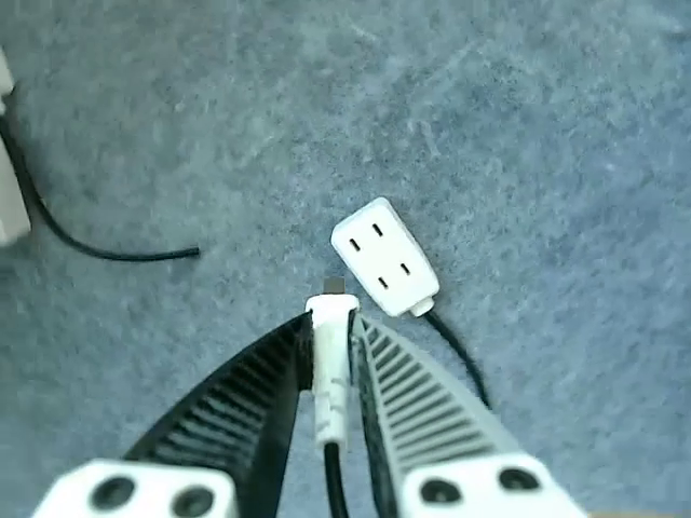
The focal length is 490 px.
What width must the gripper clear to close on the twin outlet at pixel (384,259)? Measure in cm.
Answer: My estimate is 3.1 cm.
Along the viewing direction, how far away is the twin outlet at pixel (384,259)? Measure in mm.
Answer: Roughly 216 mm.
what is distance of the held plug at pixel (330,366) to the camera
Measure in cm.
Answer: 13.3 cm from the camera.
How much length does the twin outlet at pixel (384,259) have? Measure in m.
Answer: I'd say 0.059 m.
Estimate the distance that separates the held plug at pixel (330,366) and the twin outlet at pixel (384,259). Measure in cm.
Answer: I get 9.1 cm.
